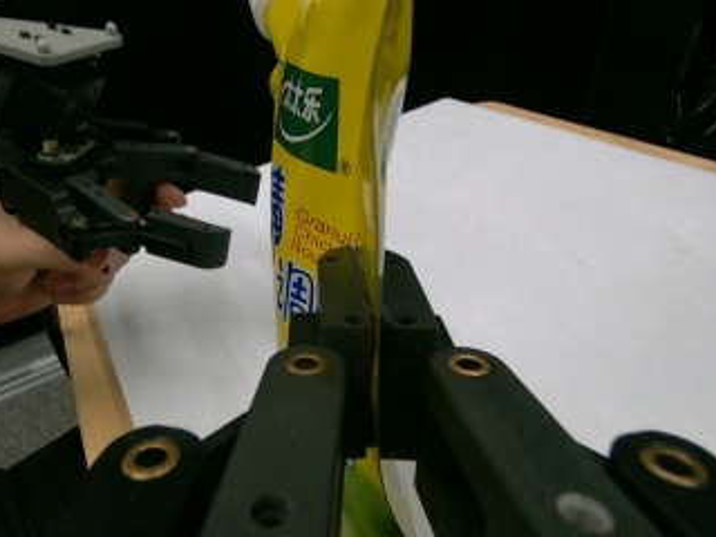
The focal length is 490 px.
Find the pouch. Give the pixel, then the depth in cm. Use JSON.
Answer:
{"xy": [336, 135], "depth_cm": 10.5}

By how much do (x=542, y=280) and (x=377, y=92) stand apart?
29.6cm

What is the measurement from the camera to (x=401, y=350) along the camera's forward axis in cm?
8.0

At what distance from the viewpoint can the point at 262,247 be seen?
421mm

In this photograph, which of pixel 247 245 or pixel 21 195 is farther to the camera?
pixel 247 245

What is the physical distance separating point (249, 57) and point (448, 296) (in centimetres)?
92.3

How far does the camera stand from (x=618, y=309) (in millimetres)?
322

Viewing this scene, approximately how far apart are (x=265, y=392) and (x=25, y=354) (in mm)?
1441

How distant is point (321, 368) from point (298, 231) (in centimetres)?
7.0

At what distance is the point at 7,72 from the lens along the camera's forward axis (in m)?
0.209

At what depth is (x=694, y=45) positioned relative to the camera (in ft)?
4.962

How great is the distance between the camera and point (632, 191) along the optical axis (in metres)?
0.432

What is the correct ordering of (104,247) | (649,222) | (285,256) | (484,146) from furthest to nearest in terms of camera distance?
(484,146), (649,222), (104,247), (285,256)

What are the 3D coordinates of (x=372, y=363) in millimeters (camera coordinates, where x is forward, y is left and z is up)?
(81, -2, -16)

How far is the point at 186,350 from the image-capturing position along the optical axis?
32.9 centimetres

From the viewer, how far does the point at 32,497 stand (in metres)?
0.312

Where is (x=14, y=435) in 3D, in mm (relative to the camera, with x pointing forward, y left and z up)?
(1011, 762, -371)

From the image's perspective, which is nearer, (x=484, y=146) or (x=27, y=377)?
(x=484, y=146)
